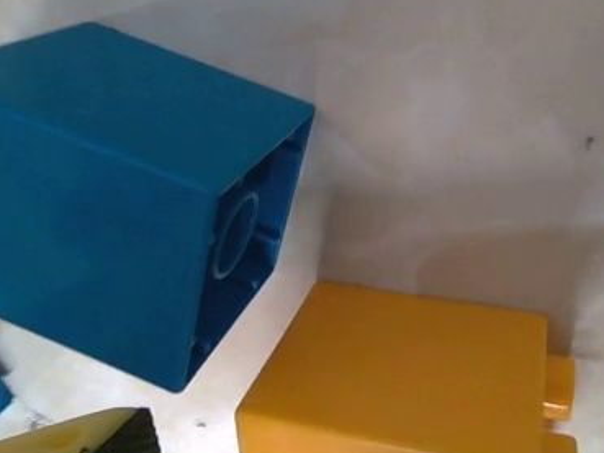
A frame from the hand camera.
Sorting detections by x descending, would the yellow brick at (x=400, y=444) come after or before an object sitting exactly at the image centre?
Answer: before
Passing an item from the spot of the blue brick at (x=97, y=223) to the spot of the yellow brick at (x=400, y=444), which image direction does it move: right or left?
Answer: right
